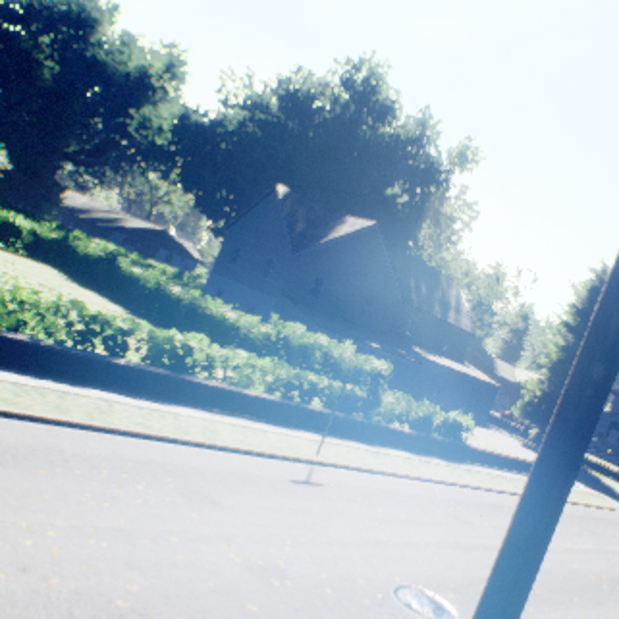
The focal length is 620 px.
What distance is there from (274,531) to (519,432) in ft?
147

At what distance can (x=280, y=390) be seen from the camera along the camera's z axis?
68.4 ft

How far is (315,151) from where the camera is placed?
60.7 meters

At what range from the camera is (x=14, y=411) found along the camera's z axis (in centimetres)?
1261

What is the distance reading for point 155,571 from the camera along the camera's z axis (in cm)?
832

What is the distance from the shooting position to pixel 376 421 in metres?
22.7

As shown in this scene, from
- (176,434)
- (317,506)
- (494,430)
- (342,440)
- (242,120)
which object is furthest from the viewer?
(242,120)

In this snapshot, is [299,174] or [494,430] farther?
[299,174]

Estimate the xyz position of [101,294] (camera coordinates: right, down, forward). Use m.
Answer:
(-11.79, -0.74, 39.69)

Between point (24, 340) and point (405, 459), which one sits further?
point (405, 459)

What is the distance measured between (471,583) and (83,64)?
250 feet

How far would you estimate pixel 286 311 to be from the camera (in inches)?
1709

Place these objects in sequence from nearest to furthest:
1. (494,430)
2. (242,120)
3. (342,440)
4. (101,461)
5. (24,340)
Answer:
(101,461), (24,340), (342,440), (494,430), (242,120)

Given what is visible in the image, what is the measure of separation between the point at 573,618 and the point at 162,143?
6023 cm

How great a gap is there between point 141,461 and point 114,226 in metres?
62.6

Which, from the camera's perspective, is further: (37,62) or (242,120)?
(37,62)

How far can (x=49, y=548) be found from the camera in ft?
26.7

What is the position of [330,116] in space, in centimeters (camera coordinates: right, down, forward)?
(278, -2015, 6752)

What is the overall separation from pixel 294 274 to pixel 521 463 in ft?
68.5

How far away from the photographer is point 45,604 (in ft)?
22.8

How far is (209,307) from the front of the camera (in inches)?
1306

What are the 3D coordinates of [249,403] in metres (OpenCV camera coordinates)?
(-1.68, 2.93, 19.40)

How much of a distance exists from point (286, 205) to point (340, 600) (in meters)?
38.2
